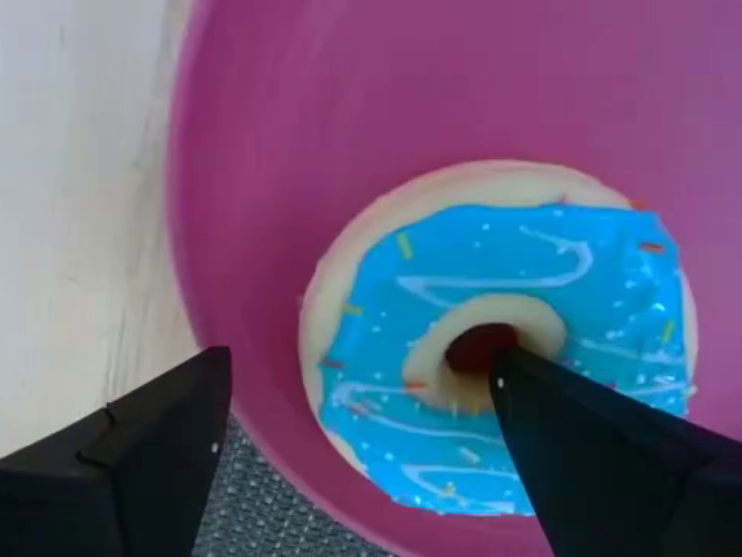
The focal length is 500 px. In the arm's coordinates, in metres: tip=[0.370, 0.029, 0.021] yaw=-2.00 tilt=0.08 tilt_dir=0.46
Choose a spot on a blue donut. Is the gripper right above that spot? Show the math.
Blue donut: pixel (500, 334)
Going straight down, the gripper lands at: (364, 371)
Gap right in the picture ≈ 0.029 m
Gap up in the picture ≈ 0.009 m
Picture right, in the arm's axes = (cos(yaw), sin(yaw)) = (cos(-2.00), sin(-2.00)) = (-0.416, -0.909)
Picture up, in the arm's axes = (-sin(yaw), cos(yaw)) = (0.909, -0.416)
Move = gap right * picture right + gap up * picture up = 0.029 * (-0.416, -0.909) + 0.009 * (0.909, -0.416) = (-0.004, -0.030) m
New position = tip + move = (0.370, 0.029) + (-0.004, -0.030) = (0.366, -0.001) m
Length of the move = sqrt((-0.004)^2 + (-0.030)^2) = 0.030 m
Lined up (within 0.02 m)? 0.030 >= 0.02, so no
